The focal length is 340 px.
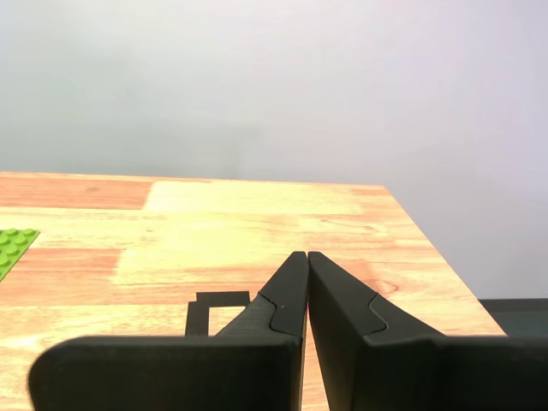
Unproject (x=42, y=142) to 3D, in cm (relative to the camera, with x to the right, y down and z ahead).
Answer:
(-67.5, -17.9, 95.2)

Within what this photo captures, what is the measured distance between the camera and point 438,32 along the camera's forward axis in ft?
3.017

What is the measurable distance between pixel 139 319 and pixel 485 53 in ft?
3.643

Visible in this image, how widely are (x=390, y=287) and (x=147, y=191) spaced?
1.098 ft

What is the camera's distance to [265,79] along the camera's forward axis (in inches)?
37.00

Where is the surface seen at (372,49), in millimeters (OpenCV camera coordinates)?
(255, -431, 927)

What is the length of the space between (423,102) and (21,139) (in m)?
1.166

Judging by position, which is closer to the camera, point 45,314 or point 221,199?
point 45,314

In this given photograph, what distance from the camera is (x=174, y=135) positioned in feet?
3.252

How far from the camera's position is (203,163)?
1.047 metres

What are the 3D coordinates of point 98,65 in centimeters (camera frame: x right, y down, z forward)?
(-47.2, -36.4, 87.1)

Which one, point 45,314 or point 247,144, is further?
point 247,144

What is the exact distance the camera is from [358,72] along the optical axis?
95.5cm

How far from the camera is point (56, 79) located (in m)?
0.875

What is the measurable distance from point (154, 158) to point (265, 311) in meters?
1.037

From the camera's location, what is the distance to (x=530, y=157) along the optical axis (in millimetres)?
1133

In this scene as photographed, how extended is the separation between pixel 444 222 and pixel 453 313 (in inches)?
39.95

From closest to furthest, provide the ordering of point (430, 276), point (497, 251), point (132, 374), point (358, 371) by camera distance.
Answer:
point (132, 374) → point (358, 371) → point (430, 276) → point (497, 251)

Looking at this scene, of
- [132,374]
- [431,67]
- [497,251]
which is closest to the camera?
[132,374]

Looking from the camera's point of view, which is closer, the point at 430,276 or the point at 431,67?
the point at 430,276

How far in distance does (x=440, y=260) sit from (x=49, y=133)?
103.4cm

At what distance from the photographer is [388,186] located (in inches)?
45.29

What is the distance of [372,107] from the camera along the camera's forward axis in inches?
39.73
